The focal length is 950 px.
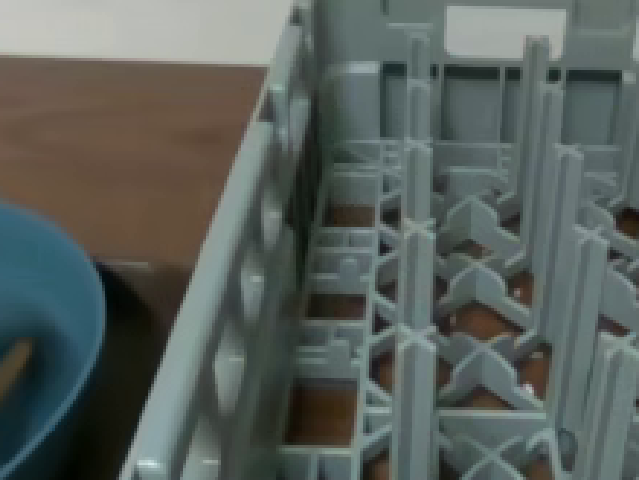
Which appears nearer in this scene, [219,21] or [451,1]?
[451,1]

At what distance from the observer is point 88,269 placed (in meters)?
0.334

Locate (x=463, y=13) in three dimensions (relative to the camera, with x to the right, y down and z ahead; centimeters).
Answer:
(7.6, -11.9, 48.7)

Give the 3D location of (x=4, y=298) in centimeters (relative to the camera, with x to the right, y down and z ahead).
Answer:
(-12.1, 2.2, 38.0)

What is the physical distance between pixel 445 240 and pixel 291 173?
92 mm

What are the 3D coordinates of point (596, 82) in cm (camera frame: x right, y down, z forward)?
(14.0, -7.9, 46.2)

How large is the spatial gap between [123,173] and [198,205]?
2.11 inches

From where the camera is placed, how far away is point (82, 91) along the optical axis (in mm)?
595

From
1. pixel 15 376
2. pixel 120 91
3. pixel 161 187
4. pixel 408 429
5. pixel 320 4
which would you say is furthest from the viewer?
pixel 120 91

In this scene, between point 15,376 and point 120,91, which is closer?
point 15,376

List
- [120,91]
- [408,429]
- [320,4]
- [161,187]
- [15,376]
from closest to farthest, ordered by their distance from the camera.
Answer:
[408,429] < [15,376] < [320,4] < [161,187] < [120,91]

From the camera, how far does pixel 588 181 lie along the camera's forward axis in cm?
46.6

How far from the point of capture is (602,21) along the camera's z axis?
1.475ft

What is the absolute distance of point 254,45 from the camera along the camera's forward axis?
61.8 centimetres

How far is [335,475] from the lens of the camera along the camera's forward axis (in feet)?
1.011

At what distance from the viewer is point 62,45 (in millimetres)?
636

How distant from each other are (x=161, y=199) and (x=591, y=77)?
22.5 centimetres

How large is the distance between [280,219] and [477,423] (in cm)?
9.7

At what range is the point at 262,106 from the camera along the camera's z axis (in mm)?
338

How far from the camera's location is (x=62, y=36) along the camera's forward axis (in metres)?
0.632

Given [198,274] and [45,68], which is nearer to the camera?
[198,274]

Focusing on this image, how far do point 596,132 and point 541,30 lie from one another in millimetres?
62

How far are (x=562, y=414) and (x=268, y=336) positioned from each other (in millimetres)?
104
